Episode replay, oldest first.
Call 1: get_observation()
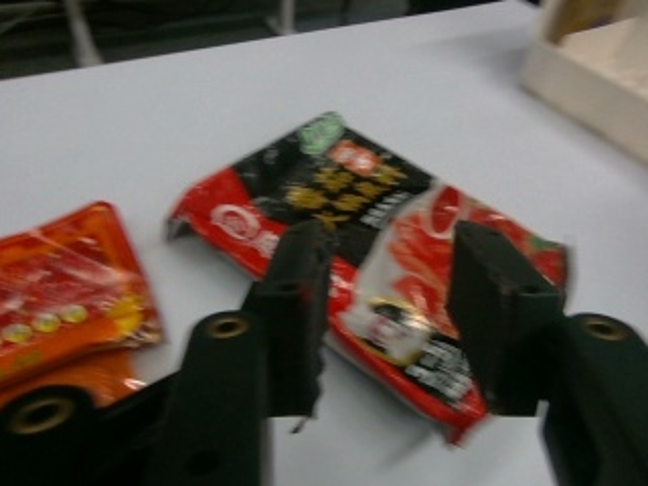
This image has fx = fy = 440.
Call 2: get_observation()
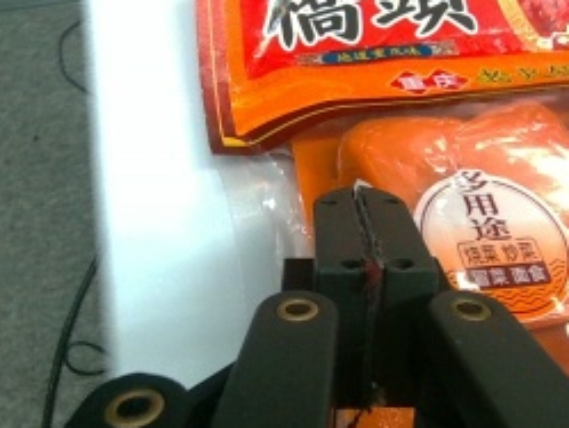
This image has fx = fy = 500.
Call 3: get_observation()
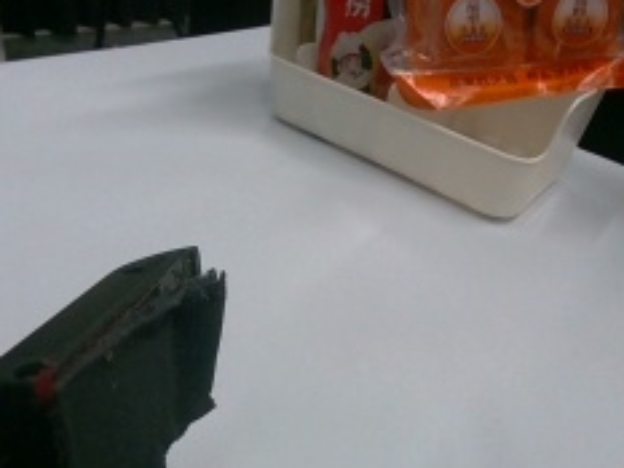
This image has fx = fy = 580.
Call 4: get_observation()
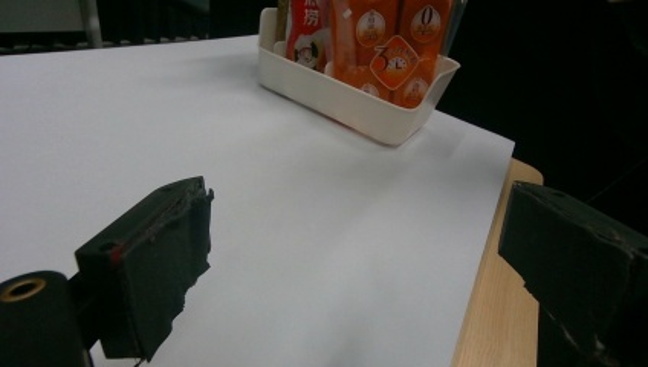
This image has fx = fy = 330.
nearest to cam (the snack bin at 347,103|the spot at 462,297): the spot at 462,297
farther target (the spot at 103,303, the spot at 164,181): the spot at 164,181
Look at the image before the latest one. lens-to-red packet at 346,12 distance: 0.406 m
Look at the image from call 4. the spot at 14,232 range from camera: 0.187 m
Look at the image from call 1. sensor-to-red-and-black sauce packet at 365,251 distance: 0.240 m
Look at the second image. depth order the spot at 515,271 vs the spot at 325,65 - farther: the spot at 325,65
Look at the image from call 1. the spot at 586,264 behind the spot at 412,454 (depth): 0.087 m
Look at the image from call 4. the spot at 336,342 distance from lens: 0.180 m
